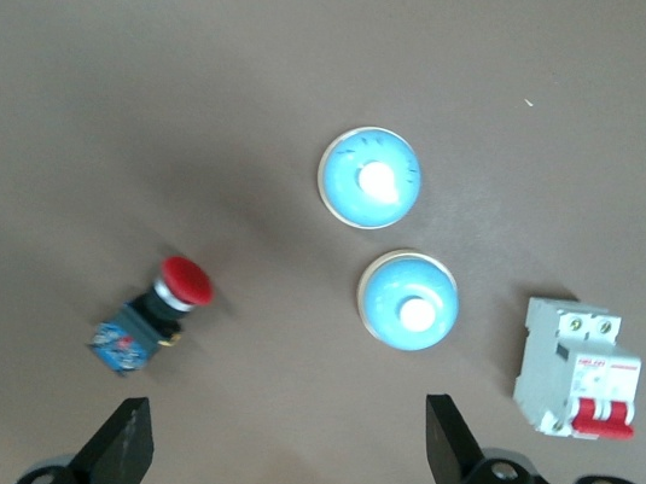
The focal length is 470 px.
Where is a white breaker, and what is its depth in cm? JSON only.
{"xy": [577, 382], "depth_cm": 25.2}
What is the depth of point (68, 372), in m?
0.323
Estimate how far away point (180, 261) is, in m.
0.299
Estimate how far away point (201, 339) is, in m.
0.319
